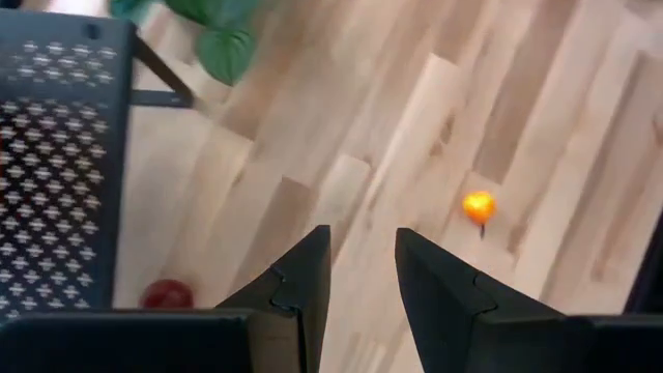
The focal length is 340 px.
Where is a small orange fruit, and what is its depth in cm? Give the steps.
Pixel: (480, 201)
Endpoints: (468, 194), (490, 216)
Size in the image = √((490 − 468)² + (216 − 194)²) = 31 px
Actual size ≈ 3.1 cm
Distance = focal length × actual size / size in the image = 340 × 3.1 / 31 = 34.0 cm
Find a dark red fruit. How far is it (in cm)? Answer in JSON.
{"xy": [169, 293], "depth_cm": 31.2}
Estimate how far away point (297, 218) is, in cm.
35.4
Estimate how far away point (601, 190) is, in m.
0.38
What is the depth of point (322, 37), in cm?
36.4
